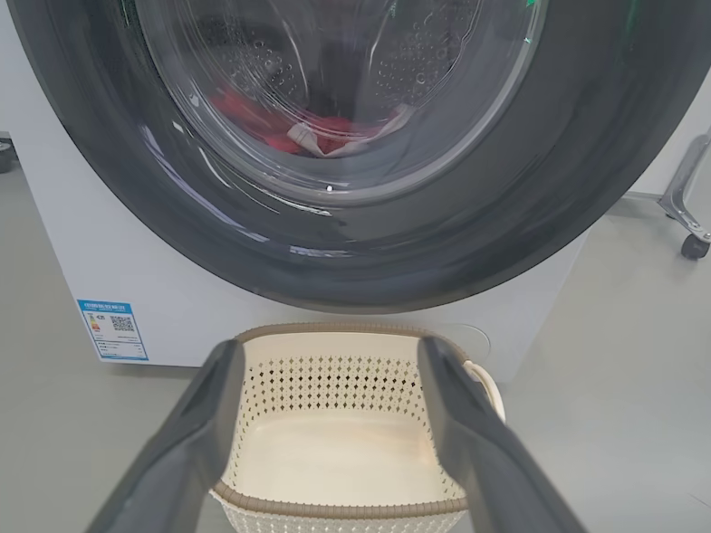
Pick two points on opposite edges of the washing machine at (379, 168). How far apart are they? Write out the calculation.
True size ≈ 52.0 cm
Opposite edges: (24, 168), (644, 168)
Size in the image = 644 - 24 = 620 px
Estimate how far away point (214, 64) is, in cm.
39.5
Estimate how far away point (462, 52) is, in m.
0.37
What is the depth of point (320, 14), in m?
0.38
